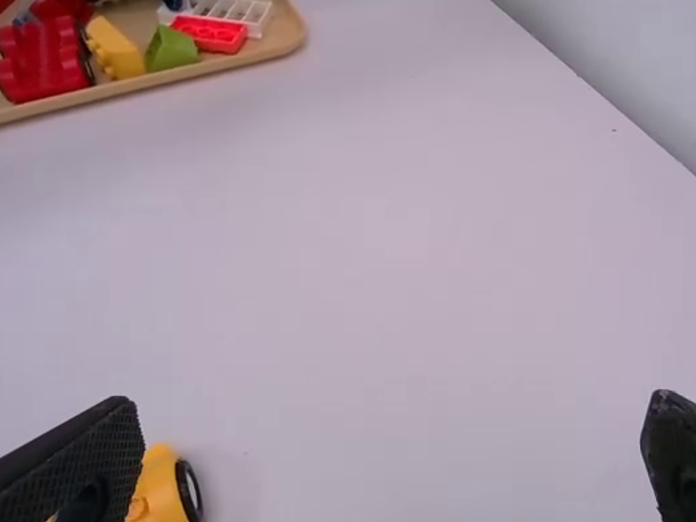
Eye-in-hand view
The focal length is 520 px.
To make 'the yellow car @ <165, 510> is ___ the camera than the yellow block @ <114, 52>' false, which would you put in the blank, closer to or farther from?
Farther from
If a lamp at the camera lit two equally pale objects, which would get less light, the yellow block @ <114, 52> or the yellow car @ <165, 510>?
The yellow block
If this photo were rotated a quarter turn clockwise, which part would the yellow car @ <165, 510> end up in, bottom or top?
Top
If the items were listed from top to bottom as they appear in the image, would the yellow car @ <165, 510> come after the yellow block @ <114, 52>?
Yes
